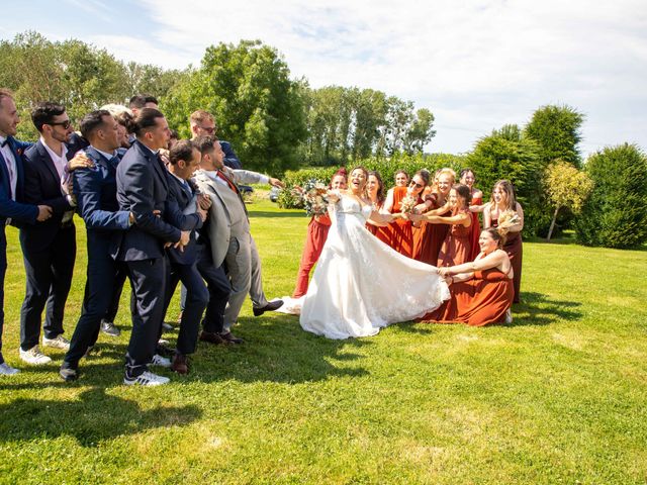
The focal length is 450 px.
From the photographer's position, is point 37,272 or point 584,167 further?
point 584,167

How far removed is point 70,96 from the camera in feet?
146

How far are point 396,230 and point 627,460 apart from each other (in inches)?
221

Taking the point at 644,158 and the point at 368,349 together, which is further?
the point at 644,158

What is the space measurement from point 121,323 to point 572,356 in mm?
6236

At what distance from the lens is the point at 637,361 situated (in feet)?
19.9

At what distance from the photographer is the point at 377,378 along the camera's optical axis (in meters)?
4.98

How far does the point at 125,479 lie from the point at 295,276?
7.23 m

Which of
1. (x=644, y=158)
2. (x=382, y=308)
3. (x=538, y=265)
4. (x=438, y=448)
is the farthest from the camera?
(x=644, y=158)

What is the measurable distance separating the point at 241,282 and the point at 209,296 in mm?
526

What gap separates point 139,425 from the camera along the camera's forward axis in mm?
3830

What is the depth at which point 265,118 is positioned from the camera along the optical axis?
3319 centimetres

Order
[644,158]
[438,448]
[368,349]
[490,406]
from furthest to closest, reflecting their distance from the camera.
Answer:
[644,158], [368,349], [490,406], [438,448]

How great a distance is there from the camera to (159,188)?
4.30 meters

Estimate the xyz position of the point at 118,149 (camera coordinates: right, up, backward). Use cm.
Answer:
(-220, 100, -485)

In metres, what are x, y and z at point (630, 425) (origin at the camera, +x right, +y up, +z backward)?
(2.91, -1.74, -4.28)

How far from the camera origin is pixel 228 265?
19.3ft

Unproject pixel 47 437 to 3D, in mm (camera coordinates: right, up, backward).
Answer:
(-2198, -1547, -3592)

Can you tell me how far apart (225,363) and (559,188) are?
1915cm

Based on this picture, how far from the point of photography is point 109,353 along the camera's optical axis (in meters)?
5.34

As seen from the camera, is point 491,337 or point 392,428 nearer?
point 392,428

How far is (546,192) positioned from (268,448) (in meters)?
20.7

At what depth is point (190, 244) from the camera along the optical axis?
484cm
